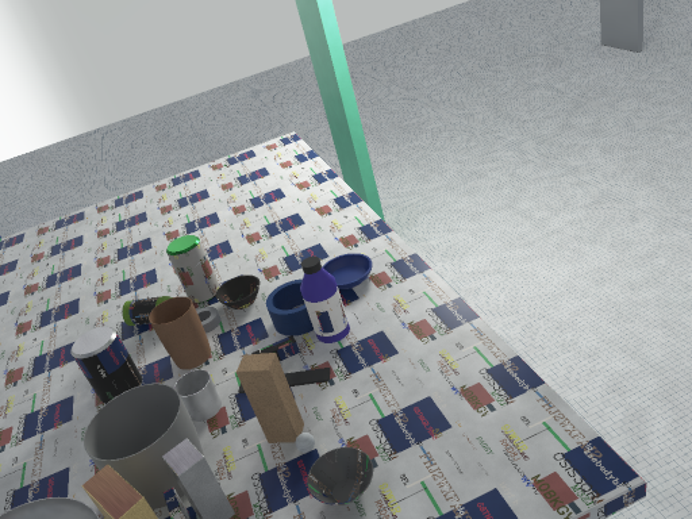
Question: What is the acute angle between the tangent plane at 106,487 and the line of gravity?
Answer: Approximately 90 degrees

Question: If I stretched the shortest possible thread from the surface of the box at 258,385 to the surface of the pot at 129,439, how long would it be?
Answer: Approximately 3.3 inches

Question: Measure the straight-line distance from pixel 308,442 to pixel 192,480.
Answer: Approximately 6.4 inches

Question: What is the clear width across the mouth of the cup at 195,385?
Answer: Approximately 2.1 inches

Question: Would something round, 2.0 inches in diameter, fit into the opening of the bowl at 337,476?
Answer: Yes

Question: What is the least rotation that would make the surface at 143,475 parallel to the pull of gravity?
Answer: Approximately 2 degrees

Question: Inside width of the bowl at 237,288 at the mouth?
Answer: Approximately 3.1 inches

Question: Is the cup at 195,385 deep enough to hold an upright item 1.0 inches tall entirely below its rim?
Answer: Yes

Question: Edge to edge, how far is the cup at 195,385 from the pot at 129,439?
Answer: Approximately 1.1 inches

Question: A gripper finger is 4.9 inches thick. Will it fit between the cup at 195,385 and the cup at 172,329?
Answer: No

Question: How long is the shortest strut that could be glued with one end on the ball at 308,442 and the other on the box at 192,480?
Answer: Approximately 4.3 inches

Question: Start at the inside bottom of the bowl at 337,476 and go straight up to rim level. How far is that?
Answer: Approximately 1.2 inches

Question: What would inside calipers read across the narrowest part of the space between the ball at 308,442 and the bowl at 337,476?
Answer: Approximately 1.8 inches

